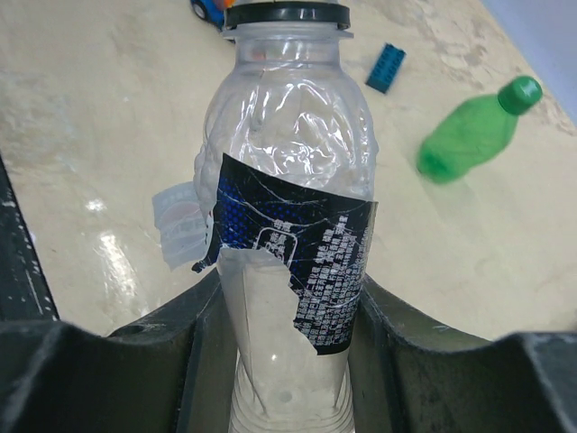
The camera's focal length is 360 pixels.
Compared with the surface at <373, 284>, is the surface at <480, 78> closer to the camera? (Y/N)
N.
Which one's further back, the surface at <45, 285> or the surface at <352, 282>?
The surface at <45, 285>.
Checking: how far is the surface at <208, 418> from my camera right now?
8.5 centimetres.
